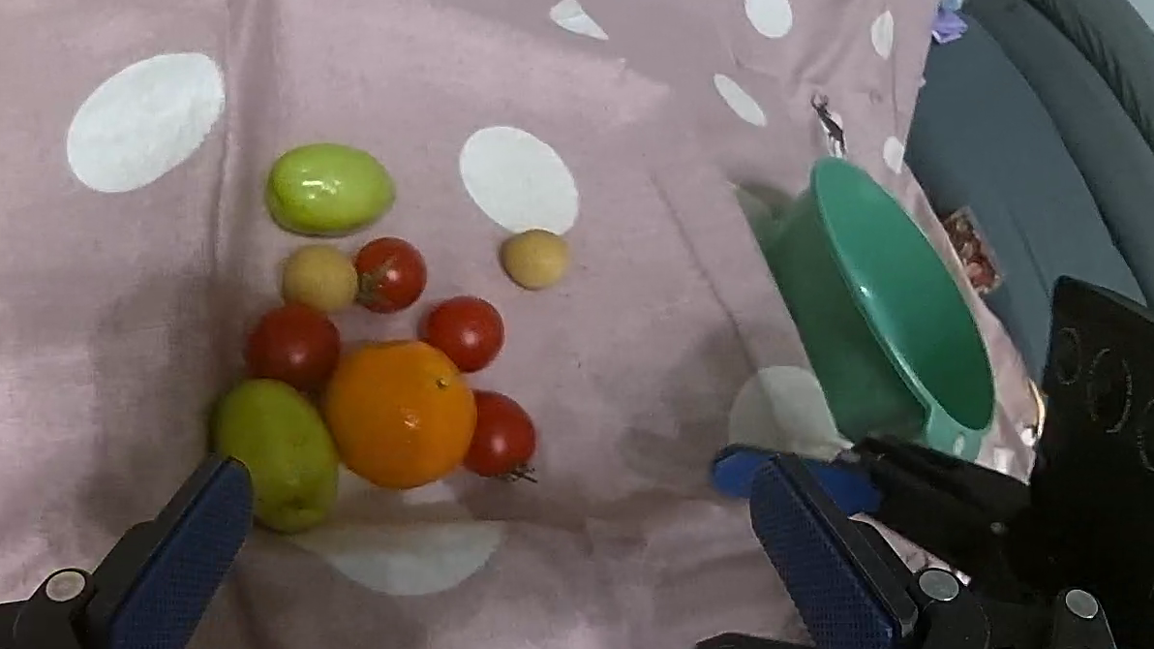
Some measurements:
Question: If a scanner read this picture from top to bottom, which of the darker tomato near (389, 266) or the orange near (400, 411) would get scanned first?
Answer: The darker tomato

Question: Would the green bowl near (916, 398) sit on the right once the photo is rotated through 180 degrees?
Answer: No

